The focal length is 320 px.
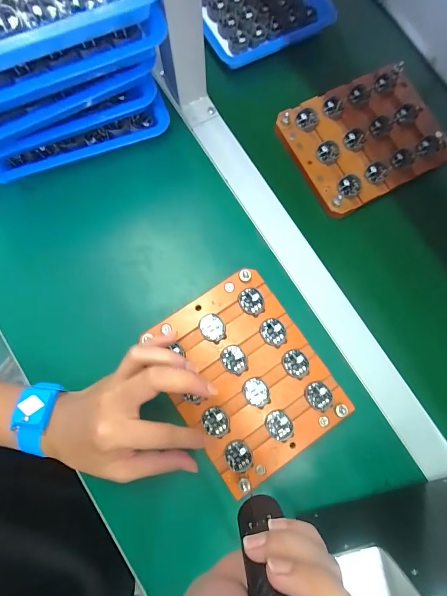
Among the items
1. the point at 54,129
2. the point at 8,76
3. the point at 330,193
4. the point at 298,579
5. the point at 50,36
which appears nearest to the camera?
the point at 298,579

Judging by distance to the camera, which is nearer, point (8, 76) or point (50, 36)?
point (50, 36)

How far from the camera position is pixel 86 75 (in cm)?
30.0

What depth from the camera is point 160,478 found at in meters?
0.34

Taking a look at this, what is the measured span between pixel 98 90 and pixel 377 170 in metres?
0.31

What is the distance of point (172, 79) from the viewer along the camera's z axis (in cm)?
44.1

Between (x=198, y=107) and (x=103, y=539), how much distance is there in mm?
488

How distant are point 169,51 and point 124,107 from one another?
0.11 metres

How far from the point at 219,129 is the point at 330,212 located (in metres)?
0.17

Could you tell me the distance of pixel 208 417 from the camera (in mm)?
318

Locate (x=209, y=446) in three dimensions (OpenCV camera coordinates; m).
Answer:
(-0.012, 0.147, 0.311)

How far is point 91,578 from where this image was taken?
28.3 centimetres

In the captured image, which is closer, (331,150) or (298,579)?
(298,579)

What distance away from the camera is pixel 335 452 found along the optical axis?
1.121ft

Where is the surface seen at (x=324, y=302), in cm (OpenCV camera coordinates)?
(11.6, 0.7, 36.2)

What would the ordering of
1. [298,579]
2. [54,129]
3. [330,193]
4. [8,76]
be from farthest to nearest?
[330,193]
[54,129]
[8,76]
[298,579]

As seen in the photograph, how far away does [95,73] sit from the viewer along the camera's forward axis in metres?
0.30

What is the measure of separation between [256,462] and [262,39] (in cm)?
51.7

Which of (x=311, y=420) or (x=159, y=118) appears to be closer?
(x=311, y=420)

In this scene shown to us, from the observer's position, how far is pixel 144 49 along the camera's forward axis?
0.960 feet

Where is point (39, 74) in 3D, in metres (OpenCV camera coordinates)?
(-0.150, -0.183, 0.290)

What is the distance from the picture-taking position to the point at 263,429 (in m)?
0.32

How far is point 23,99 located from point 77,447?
300 millimetres
